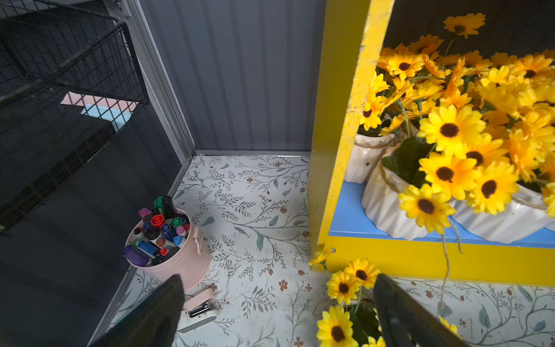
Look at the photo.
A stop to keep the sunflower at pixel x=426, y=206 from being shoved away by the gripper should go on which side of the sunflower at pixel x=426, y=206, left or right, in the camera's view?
right
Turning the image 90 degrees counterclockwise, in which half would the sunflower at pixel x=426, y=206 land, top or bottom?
top
